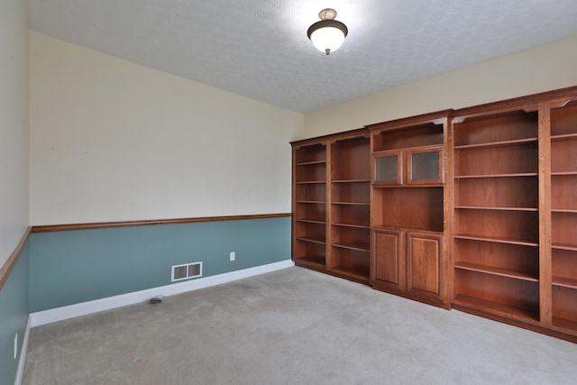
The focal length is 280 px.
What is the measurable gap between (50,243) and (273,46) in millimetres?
2835

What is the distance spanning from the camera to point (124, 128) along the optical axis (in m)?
3.05

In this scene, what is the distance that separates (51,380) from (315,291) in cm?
250

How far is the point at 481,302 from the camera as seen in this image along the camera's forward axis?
2906 millimetres

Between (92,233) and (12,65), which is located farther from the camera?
(92,233)

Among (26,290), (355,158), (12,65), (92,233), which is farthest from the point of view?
(355,158)

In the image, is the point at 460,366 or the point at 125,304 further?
the point at 125,304

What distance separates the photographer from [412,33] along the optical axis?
2.51 meters

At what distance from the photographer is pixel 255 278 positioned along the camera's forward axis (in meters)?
4.06

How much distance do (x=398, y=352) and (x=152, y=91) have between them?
3.58 m

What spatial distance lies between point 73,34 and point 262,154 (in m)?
2.56

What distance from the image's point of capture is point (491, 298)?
298 centimetres

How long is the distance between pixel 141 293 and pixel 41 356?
109 centimetres

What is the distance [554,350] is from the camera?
2.21 metres

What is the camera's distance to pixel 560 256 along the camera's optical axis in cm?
258

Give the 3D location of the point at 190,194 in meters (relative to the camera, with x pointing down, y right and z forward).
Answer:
(0.02, -1.25, 3.58)

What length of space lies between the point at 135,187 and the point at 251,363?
2223 millimetres

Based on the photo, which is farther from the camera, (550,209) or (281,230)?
(281,230)

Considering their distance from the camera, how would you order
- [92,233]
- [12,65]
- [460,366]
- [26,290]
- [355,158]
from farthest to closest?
[355,158]
[92,233]
[26,290]
[460,366]
[12,65]

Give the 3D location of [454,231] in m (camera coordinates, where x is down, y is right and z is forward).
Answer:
(0.43, 1.83, 3.10)

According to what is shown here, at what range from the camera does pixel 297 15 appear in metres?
2.26

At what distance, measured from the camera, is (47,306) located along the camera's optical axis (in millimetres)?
2604

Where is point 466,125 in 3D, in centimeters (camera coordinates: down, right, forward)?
(-74, 198, 312)
